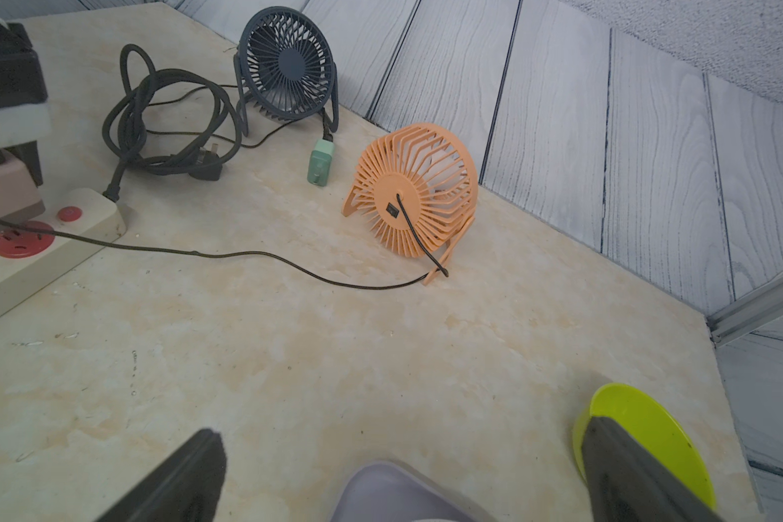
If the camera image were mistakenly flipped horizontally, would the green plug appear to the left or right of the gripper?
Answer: right
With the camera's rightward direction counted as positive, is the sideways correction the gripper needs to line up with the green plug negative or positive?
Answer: negative
